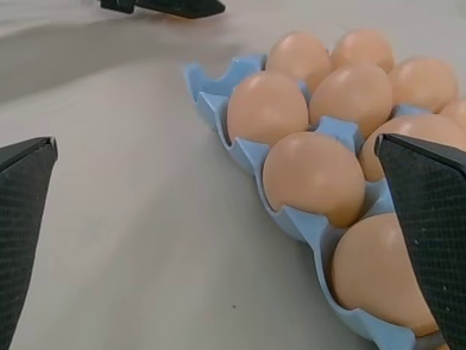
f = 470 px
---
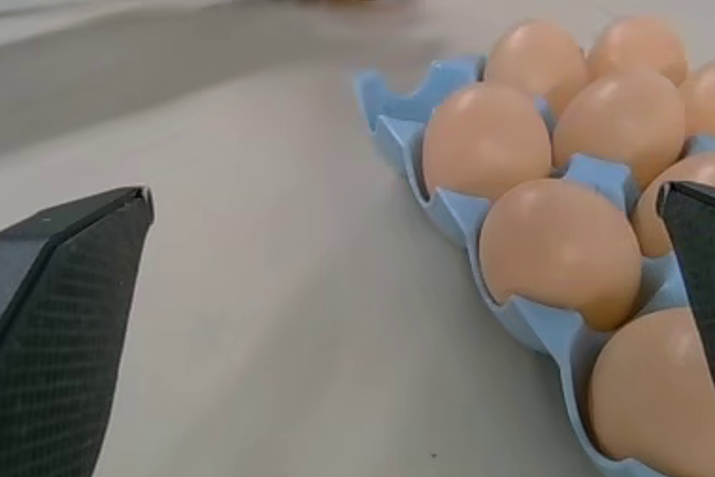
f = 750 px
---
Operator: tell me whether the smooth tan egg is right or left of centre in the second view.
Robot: Right
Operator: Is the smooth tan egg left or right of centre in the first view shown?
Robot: Right
